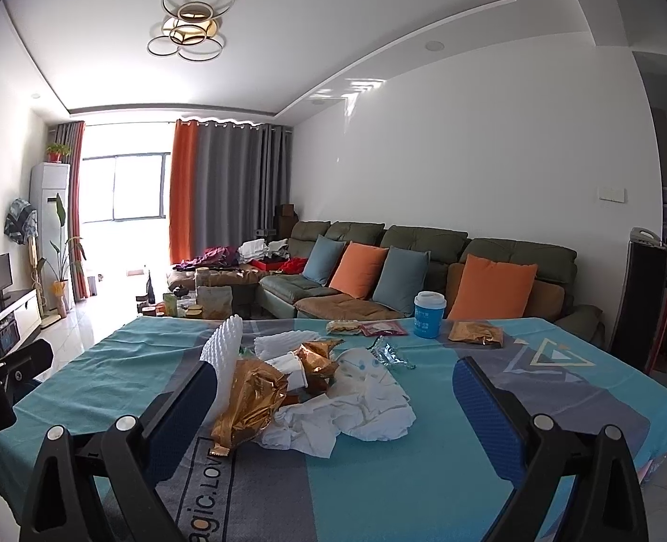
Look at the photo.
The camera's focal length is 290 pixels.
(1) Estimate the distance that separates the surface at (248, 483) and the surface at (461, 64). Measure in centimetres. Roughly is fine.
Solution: 259 cm
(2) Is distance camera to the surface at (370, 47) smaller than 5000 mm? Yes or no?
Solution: Yes
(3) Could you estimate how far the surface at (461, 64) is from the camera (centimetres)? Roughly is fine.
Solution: 169 cm
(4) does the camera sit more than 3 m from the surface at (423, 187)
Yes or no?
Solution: No
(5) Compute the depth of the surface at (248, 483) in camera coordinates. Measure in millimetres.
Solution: 178 mm
